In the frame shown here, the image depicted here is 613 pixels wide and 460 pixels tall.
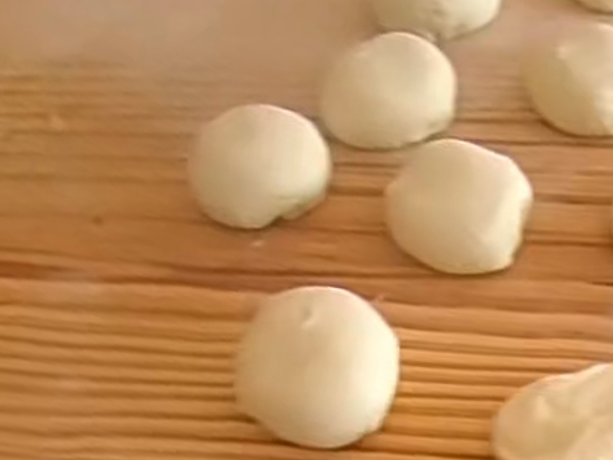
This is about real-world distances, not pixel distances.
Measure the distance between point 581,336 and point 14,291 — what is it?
262 millimetres

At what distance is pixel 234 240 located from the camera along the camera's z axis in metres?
0.51

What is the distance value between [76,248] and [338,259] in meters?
0.13

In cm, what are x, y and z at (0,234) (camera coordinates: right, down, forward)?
(-14.6, 0.3, 53.2)

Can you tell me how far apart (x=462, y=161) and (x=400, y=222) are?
41 millimetres

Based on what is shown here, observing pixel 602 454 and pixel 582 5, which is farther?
pixel 582 5

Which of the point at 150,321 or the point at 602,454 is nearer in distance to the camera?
the point at 602,454

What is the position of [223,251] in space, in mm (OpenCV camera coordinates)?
(-38, 10, 503)

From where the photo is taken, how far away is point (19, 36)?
61.7 centimetres

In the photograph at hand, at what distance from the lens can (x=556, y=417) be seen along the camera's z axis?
39.1 centimetres

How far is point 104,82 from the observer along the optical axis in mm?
593

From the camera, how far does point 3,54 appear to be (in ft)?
2.00

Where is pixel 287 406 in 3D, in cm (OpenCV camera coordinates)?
(-0.7, 7.1, 42.2)

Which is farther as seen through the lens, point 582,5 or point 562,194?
point 582,5

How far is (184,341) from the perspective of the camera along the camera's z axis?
1.563 feet

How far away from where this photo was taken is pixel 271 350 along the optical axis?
0.43 metres

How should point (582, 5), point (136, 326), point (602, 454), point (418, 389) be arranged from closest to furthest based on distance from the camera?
point (602, 454) < point (418, 389) < point (136, 326) < point (582, 5)

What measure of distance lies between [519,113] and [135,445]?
0.812 feet

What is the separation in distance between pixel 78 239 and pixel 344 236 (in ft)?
0.42

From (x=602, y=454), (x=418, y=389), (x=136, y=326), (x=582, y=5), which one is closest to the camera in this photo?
(x=602, y=454)

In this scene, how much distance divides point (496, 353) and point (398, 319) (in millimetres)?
46

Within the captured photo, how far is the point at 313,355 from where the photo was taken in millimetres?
424

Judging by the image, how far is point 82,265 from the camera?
1.681 feet
